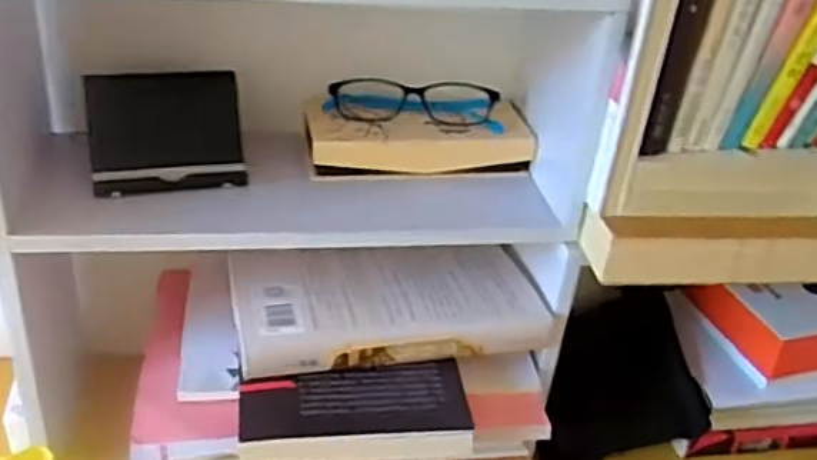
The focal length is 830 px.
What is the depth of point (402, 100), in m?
0.61
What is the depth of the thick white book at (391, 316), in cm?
60.3
